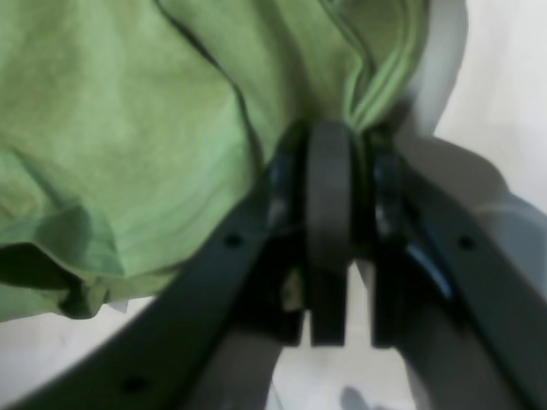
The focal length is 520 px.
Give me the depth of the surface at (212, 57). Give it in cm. around 13.8 cm
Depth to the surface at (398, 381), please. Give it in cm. around 12.4 cm
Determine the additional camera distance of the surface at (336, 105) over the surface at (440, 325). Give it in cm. around 4.1 cm
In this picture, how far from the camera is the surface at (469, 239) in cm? around 8.0 cm
